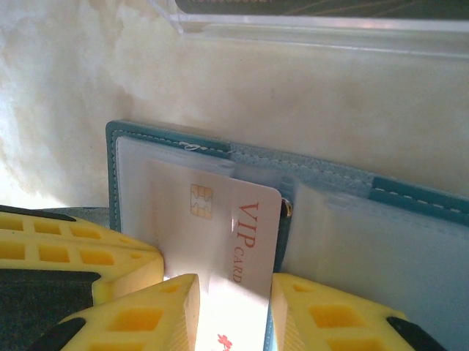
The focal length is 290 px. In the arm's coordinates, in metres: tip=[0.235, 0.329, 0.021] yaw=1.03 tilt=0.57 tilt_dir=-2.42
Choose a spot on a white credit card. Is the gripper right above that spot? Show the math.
White credit card: at (241, 219)
Where the gripper would land: (241, 282)
Offset right in the image ~ 0.000 m
Offset up in the image ~ 0.022 m
Image right, in the arm's axes = (cos(yaw), sin(yaw)) = (cos(1.03), sin(1.03)) = (0.515, 0.857)
Image up, in the arm's axes = (-sin(yaw), cos(yaw)) = (-0.857, 0.515)
Move = offset right * image right + offset up * image up = 0.000 * (0.515, 0.857) + 0.022 * (-0.857, 0.515) = (-0.019, 0.011) m
Target = tip + move = (0.235, 0.329) + (-0.019, 0.011) = (0.216, 0.340) m
Length of the move = sqrt((-0.019)**2 + 0.011**2) = 0.022 m
Lined up (within 0.02 m)? 0.022 >= 0.02, so no
